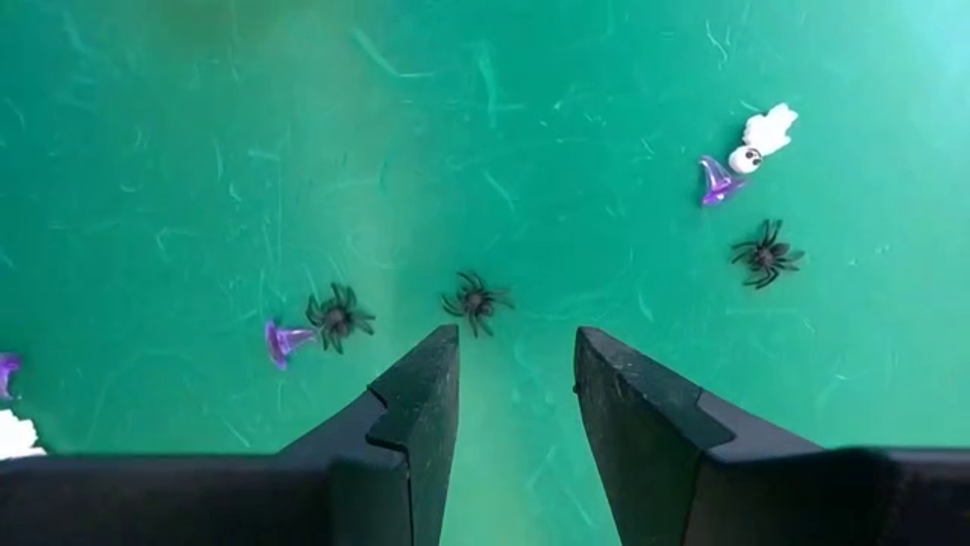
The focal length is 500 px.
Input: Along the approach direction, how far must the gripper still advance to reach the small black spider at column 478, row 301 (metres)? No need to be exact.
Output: It's 0.13 m.
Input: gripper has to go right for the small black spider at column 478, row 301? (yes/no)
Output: No.
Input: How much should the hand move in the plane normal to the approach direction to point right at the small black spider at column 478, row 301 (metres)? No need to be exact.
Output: You'd move 0.01 m left and 0.04 m down.
